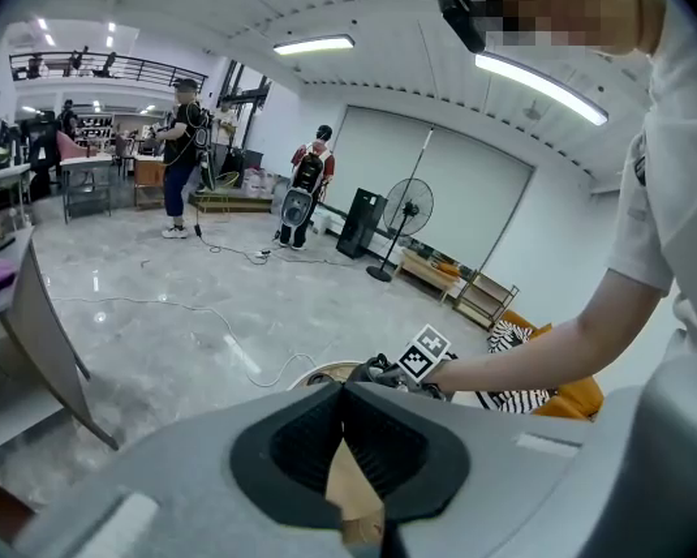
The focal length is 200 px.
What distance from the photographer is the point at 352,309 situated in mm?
1929

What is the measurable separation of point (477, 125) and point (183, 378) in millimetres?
4524

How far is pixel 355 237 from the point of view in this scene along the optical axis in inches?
122.56

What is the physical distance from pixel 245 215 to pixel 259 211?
1.863 feet

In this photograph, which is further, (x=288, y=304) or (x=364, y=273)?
(x=364, y=273)

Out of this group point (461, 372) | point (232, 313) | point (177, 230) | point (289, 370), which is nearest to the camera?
point (461, 372)

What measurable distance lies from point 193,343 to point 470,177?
4.104m

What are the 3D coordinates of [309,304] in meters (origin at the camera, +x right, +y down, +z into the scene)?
(-0.356, 0.231, 1.752)

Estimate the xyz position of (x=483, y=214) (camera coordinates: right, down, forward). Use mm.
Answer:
(2285, -1101, 2894)

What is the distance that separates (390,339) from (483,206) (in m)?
2.836

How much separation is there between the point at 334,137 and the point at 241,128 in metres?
3.659

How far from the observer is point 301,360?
119.1 centimetres

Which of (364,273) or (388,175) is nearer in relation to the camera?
(364,273)

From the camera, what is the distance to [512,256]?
273.0 cm

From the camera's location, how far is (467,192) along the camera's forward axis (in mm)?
2927

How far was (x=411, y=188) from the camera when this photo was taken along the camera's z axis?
251.5cm

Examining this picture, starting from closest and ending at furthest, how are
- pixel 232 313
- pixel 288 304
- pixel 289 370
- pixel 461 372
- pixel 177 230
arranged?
pixel 461 372
pixel 289 370
pixel 232 313
pixel 288 304
pixel 177 230

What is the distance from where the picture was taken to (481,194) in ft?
9.274

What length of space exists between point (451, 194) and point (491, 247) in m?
1.131

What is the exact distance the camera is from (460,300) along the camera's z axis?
119.26 inches

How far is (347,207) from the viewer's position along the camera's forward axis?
4.029 metres

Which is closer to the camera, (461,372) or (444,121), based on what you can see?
(461,372)

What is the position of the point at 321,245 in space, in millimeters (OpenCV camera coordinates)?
(-457, -561, 3250)
